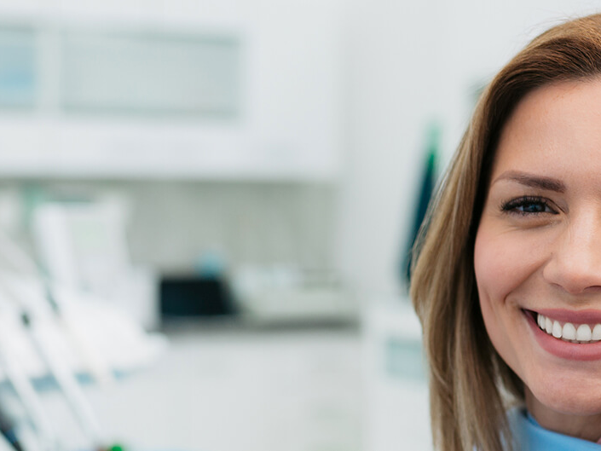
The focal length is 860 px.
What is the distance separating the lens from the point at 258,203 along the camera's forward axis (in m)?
3.68

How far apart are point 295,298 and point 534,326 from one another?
244cm

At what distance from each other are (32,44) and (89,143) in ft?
1.26

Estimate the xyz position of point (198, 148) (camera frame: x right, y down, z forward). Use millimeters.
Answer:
(-369, -276, 3097)

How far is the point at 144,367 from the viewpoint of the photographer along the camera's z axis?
1167 mm

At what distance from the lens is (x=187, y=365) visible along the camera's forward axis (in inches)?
114

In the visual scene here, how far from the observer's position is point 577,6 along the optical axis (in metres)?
1.94

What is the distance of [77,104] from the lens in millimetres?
2972

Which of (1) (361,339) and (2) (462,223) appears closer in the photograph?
(2) (462,223)

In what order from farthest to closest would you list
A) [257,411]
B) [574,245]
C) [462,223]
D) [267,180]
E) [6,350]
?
[267,180] > [257,411] > [6,350] > [462,223] > [574,245]

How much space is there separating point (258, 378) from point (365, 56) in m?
1.34

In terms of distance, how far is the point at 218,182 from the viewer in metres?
3.62

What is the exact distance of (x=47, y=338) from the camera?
1076 mm

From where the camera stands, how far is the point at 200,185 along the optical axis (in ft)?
11.8

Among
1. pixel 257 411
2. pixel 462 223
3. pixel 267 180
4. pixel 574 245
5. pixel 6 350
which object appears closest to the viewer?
pixel 574 245

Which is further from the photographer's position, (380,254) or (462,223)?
(380,254)

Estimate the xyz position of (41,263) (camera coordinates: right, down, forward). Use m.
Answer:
(-0.69, 0.10, 2.28)

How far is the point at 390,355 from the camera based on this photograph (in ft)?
8.18

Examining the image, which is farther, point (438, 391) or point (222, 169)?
point (222, 169)

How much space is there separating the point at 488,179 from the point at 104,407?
207cm

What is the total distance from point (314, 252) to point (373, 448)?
137 centimetres

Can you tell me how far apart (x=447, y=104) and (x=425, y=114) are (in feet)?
0.63

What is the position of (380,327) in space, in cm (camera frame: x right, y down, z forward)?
(23, 30, 254)
